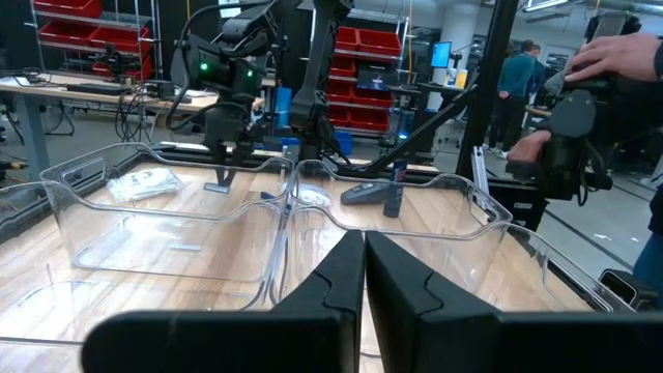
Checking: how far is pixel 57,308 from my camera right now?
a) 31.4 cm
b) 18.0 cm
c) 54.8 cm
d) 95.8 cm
a
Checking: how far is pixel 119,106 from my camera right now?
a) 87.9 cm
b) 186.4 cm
b
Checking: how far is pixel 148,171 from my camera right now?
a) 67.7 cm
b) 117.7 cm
a
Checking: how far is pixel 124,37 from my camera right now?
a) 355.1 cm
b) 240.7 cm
a
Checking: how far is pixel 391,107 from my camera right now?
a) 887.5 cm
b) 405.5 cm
b
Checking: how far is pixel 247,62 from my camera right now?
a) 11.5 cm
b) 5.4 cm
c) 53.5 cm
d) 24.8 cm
c
